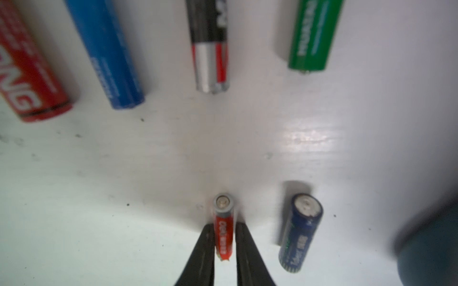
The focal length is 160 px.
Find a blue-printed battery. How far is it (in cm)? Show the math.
Position in the image: (94, 17)
Opposite edges: (90, 57), (125, 42)
Apparent size = sqrt((125 - 90)**2 + (57 - 42)**2) = 38 px
Physical size ~ 1.0 cm
Depth = focal length * physical size / apparent size = 160 * 1.0 / 38 = 4.2 cm
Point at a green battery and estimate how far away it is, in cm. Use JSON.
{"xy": [317, 19], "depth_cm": 3.7}
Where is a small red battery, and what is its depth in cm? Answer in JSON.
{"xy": [223, 201], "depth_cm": 7.9}
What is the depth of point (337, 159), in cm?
6.7
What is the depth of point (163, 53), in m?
0.05
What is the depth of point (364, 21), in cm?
4.4
